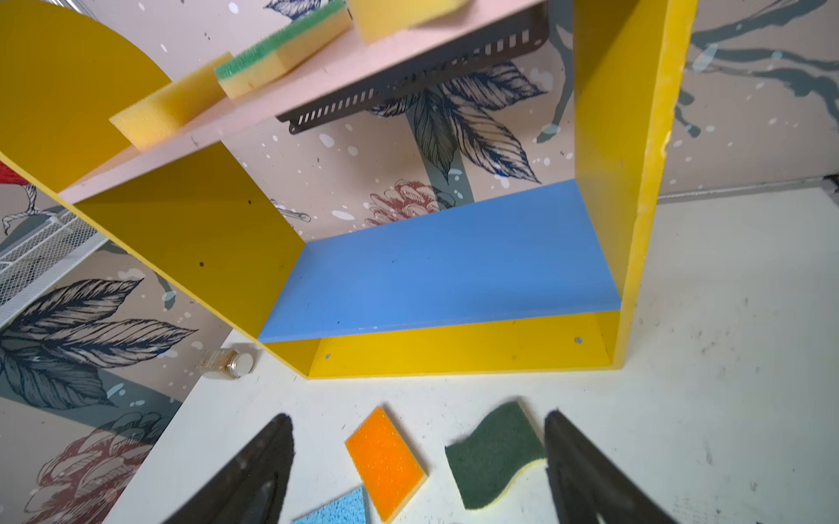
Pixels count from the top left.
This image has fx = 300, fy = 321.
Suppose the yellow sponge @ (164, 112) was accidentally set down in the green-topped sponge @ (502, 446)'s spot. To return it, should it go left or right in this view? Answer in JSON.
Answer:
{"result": "left"}
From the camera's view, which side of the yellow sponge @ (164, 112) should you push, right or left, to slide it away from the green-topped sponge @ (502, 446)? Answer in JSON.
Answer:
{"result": "right"}
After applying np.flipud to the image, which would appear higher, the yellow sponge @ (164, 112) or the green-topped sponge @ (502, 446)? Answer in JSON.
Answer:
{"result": "the green-topped sponge"}
